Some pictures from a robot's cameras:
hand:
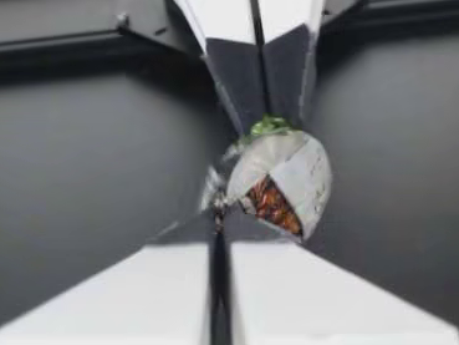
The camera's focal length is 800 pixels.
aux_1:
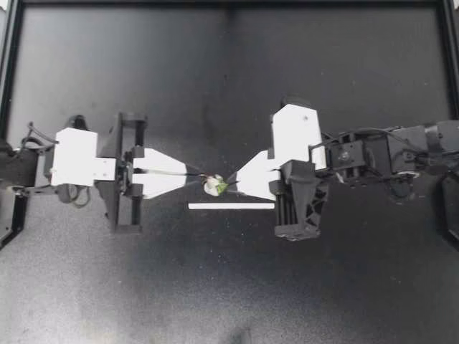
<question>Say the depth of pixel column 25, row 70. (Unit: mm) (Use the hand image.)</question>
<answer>Pixel column 25, row 70 lies at roughly 635 mm from the camera.</answer>
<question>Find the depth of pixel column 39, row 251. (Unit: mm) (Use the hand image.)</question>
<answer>The range from the camera to pixel column 39, row 251 is 469 mm.</answer>
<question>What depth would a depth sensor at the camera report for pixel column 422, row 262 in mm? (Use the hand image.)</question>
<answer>Pixel column 422, row 262 lies at roughly 422 mm from the camera.</answer>
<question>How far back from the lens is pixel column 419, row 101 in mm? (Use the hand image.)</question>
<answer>The distance between the lens and pixel column 419, row 101 is 533 mm.</answer>
